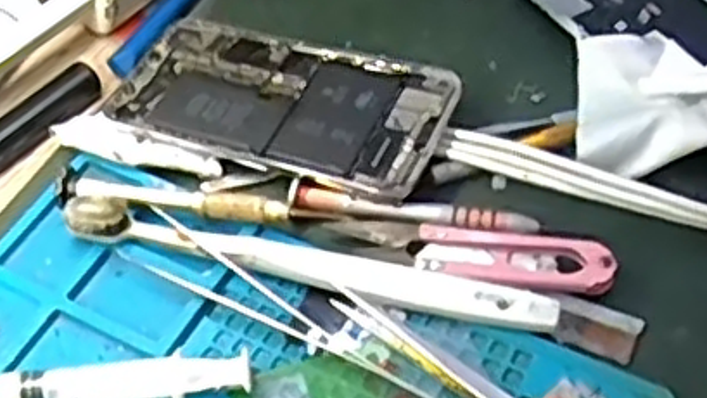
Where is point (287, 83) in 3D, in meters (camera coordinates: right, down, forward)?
(-0.028, -0.049, 0.430)

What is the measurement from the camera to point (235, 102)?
1.395 ft

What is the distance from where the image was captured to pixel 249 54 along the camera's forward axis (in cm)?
44.7

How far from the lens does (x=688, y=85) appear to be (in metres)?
0.41

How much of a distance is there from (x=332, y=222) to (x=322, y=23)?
132 mm

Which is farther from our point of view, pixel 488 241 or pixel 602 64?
pixel 602 64

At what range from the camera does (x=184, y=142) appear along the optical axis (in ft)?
1.36

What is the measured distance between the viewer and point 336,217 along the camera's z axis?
38.6 cm

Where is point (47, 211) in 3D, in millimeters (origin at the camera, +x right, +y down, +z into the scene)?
(-123, 5, 396)

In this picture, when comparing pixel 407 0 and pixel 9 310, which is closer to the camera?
pixel 9 310

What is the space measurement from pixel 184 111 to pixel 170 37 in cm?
5.0

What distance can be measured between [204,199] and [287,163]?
3.7 cm

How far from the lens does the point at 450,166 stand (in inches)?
15.82

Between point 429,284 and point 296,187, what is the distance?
0.217 ft

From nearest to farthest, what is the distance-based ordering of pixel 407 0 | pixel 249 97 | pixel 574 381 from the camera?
pixel 574 381
pixel 249 97
pixel 407 0

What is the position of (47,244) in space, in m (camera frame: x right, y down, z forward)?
(-0.120, 0.018, 0.386)

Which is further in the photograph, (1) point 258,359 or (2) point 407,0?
(2) point 407,0

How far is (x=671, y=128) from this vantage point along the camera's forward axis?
0.40m

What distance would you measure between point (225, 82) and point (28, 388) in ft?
0.53

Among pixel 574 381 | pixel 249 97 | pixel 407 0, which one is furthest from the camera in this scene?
pixel 407 0

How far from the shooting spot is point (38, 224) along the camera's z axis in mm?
393

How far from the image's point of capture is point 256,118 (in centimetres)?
41.8

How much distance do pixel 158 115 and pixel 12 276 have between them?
0.311 feet
